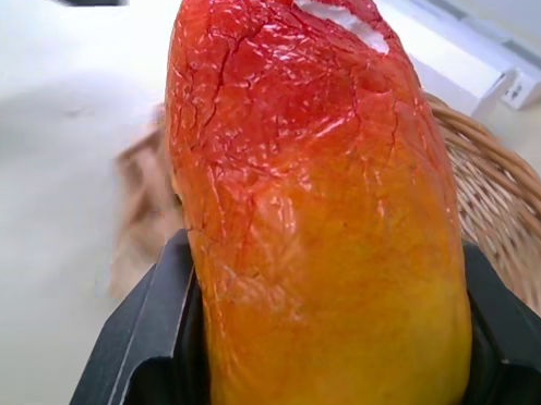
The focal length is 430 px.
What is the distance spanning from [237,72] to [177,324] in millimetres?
39

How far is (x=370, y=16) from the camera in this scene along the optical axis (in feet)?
0.249

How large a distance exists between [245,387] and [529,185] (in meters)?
0.207

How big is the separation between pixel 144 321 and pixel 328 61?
47mm

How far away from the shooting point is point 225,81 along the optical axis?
2.64 inches

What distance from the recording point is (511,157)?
0.736ft

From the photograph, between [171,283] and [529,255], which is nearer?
[171,283]

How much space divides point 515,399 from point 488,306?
0.042 feet

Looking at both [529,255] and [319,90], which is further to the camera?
[529,255]

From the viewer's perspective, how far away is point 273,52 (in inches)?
2.65

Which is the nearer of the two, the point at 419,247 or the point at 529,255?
the point at 419,247

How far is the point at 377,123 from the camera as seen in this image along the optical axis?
0.063m

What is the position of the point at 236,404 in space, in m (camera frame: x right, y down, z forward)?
(-0.005, 0.028, 0.059)

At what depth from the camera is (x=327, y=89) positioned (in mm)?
64

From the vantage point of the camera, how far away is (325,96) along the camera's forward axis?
0.064m

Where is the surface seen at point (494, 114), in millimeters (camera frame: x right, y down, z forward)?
(220, -86, 426)

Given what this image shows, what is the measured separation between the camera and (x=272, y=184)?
0.195ft

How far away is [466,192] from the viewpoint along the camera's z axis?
244mm

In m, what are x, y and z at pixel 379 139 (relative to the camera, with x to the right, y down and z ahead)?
(0.015, -0.009, 0.061)

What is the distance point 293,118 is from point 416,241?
2.4cm
